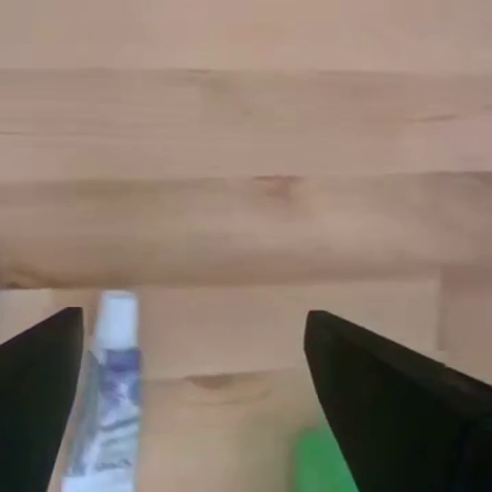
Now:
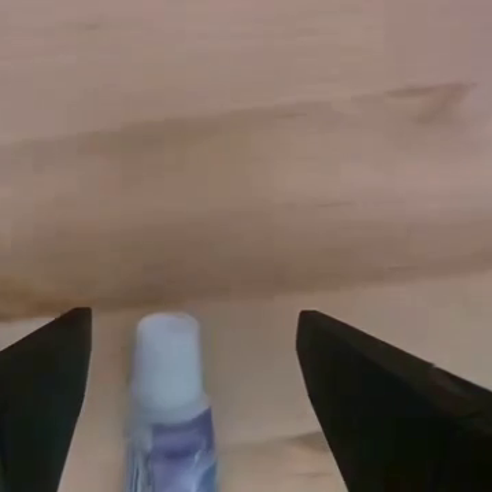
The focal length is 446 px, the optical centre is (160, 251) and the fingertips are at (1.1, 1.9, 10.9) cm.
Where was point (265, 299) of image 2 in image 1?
[176, 287]
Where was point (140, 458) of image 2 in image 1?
[96, 368]
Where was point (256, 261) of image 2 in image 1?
[173, 264]
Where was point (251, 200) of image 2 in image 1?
[171, 230]
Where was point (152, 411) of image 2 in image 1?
[106, 342]
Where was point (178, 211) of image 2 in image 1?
[129, 231]
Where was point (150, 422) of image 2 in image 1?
[104, 348]
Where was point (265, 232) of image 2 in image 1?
[179, 248]
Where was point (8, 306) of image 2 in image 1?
[23, 279]
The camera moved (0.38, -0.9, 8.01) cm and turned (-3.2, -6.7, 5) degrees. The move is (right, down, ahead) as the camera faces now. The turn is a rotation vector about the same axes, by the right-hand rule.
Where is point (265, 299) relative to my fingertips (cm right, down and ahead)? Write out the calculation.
In image 1: (176, 287)
Lens distortion: small
Without the rotation = (176, 287) rotated by (3.2, 6.7, -5) degrees = (231, 258)
Parallax in y = 258 - 299 = -41 px
Pixels from centre = 258 - 251 = 7 px
Depth = (focal length * move down - pixels from centre * move ahead) / parallax = (446 * (-0.9) - 7 * 8.01) / (-41) = (-401.4 - 56.07) / (-41) = -457.47 / (-41) = 11.2 cm
Right of the camera = (x - centre x) * depth / focal length = (265 - 160) * 11.2 / 446 = 2.6 cm
Down from the camera = (y - centre y) * depth / focal length = (299 - 251) * 11.2 / 446 = 1.2 cm
Offset = (right, down, depth) - fingertips = (2.6, 1.2, 11.2) - (1.1, 1.9, 10.9) = (1.5, -0.7, 0.3) cm
Is that point where the fingertips would close? yes
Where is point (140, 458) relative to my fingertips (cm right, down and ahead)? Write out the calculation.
In image 1: (96, 368)
Lens distortion: small
Without the rotation = (96, 368) rotated by (3.2, 6.7, -5) degrees = (158, 344)
Parallax in y = 344 - 458 = -114 px
Pixels from centre = 344 - 251 = 93 px
Depth = (focal length * move down - pixels from centre * move ahead) / parallax = (446 * (-0.9) - 93 * 8.01) / (-114) = (-401.4 - 744.93) / (-114) = -1146.33 / (-114) = 10.1 cm
Right of the camera = (x - centre x) * depth / focal length = (140 - 160) * 10.1 / 446 = -0.5 cm
Down from the camera = (y - centre y) * depth / focal length = (458 - 251) * 10.1 / 446 = 4.7 cm
Offset = (right, down, depth) - fingertips = (-0.5, 4.7, 10.1) - (1.1, 1.9, 10.9) = (-1.6, 2.8, -0.8) cm
Is that point where the fingertips would close? no
